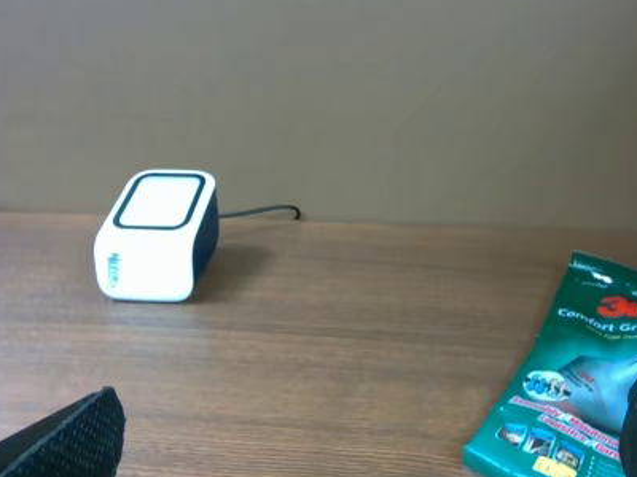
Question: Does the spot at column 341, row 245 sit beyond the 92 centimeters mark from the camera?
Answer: no

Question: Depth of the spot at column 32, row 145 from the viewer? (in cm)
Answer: The camera is 66.4 centimeters from the spot at column 32, row 145.

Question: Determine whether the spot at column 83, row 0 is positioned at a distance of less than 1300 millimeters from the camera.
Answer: yes

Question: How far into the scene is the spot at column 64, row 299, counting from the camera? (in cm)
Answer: I'd estimate 50.3 centimeters.

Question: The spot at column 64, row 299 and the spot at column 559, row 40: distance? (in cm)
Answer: Around 55.7 centimeters.

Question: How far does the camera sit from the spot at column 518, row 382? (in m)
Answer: Maybe 0.352 meters.

